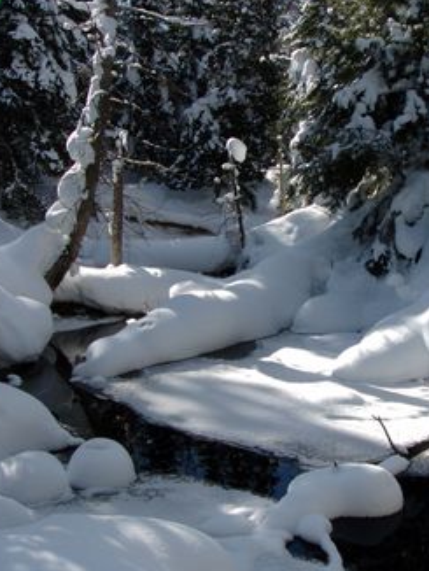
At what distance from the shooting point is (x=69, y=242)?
1365 cm

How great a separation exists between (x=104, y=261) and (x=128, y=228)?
2.33 meters

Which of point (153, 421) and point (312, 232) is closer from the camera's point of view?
point (153, 421)

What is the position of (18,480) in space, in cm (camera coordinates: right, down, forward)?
(-161, 162, 630)

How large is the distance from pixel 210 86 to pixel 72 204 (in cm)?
1113

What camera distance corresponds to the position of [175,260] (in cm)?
1839

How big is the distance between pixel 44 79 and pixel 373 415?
495 inches

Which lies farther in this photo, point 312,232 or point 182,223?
point 182,223

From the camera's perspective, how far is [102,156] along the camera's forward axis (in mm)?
13051

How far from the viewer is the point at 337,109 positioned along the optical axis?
13053 millimetres

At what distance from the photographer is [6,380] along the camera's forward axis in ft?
34.3

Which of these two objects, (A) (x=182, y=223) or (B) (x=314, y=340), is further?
(A) (x=182, y=223)

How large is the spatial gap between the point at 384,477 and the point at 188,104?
20.4m

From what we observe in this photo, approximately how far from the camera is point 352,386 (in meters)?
9.21

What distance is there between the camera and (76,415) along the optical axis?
8966 millimetres

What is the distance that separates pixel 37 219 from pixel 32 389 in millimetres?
9910

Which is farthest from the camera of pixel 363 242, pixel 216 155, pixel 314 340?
pixel 216 155

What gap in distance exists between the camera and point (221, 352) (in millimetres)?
11520

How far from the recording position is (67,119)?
18.6 meters

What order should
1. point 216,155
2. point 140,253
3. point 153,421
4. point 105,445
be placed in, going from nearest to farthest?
point 105,445 → point 153,421 → point 140,253 → point 216,155

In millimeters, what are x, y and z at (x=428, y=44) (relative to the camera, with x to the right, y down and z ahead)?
(3663, -4135, 12353)

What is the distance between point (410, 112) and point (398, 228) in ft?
6.40

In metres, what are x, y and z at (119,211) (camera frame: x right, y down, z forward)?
(-2.06, -1.64, 16.50)
